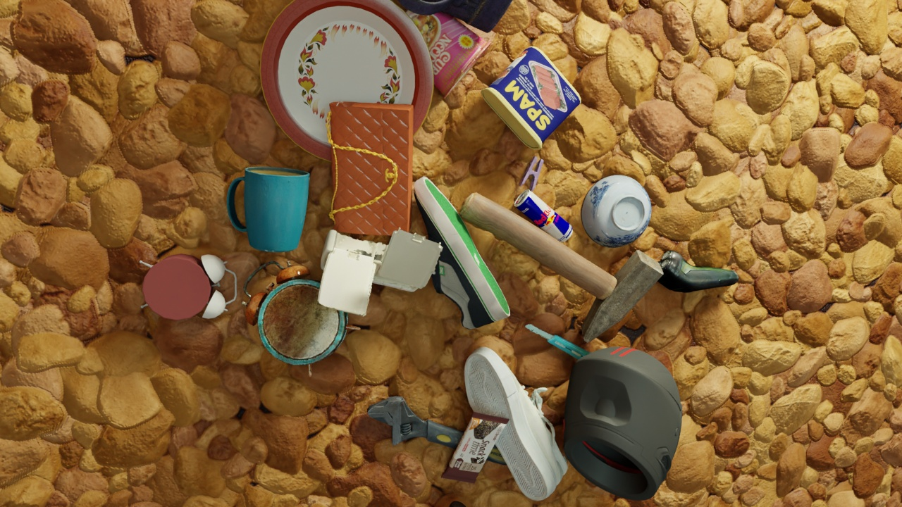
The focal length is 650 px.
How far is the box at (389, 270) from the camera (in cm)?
83.0
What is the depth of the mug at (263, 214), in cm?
86.2
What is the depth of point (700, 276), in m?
1.004
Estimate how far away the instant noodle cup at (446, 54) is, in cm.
86.9
